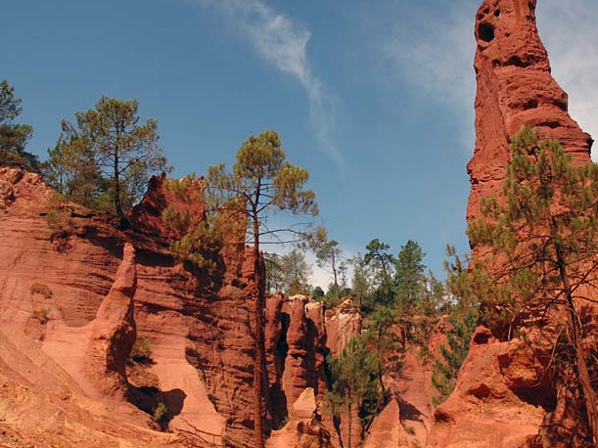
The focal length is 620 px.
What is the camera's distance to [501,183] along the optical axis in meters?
22.2

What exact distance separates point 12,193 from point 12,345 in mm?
11154

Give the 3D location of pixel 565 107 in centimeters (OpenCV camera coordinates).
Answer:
(997, -438, 2256)

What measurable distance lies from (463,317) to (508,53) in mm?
12307

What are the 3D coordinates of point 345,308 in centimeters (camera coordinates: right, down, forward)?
(415, 744, 5425)

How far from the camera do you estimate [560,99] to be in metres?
22.4

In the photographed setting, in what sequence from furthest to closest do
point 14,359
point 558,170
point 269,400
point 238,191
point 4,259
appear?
point 269,400, point 4,259, point 238,191, point 14,359, point 558,170

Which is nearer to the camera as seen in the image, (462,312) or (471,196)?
(462,312)

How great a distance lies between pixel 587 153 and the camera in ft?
68.1

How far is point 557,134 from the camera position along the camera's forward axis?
68.8ft

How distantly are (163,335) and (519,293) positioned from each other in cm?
1876

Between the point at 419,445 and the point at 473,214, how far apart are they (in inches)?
966

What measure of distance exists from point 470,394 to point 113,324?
12543 mm

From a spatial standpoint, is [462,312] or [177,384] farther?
[177,384]

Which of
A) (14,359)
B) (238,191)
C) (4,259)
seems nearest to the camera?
(14,359)

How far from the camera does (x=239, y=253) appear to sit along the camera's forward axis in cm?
3529

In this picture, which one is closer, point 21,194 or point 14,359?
point 14,359

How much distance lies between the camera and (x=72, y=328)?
78.6 ft

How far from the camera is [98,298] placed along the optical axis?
27839 millimetres

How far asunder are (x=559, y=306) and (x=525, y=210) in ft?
12.6

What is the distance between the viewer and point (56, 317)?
24893 millimetres

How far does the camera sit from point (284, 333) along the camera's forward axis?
142 feet

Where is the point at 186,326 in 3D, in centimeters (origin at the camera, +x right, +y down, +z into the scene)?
(-555, 506, 3097)
